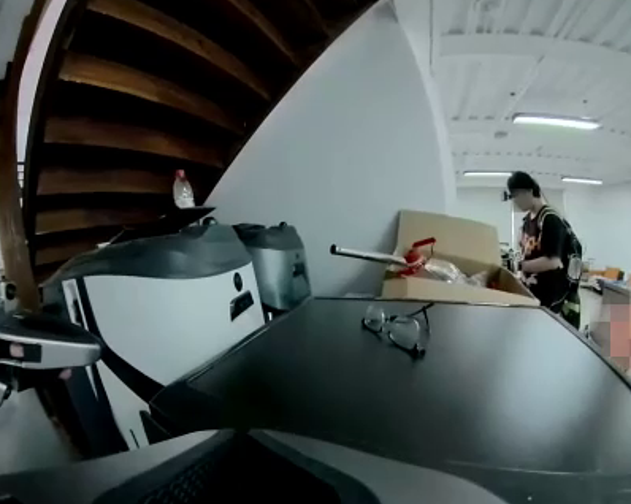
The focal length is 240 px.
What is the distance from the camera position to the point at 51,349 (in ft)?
0.370

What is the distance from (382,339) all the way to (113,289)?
537 millimetres

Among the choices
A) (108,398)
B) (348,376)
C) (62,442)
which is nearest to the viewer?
(348,376)

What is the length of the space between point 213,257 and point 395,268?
0.688 m

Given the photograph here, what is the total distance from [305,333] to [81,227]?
1.465 m

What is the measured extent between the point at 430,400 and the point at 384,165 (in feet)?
4.764

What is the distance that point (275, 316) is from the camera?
3.628 feet

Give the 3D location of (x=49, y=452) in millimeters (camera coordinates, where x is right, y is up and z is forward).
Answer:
(-1595, -1197, 532)

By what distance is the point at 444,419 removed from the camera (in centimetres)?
19.0

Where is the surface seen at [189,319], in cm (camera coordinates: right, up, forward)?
(-26.3, -13.7, 44.3)

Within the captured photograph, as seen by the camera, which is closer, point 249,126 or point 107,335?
point 107,335

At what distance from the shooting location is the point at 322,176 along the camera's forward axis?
156.7 centimetres

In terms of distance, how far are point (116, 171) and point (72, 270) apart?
0.978 meters

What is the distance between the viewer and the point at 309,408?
21.2 cm

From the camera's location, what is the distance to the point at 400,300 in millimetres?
593

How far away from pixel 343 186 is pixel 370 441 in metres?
1.497

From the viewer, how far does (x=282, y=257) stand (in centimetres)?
116.4

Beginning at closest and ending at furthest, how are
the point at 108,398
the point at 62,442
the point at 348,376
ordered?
1. the point at 348,376
2. the point at 108,398
3. the point at 62,442

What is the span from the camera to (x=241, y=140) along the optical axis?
5.257 feet

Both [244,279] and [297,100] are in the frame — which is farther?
[297,100]

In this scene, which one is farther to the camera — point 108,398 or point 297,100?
point 297,100

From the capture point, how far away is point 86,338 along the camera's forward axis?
15.3 cm

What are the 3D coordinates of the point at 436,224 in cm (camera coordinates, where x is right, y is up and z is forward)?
(67.7, 16.9, 138.2)
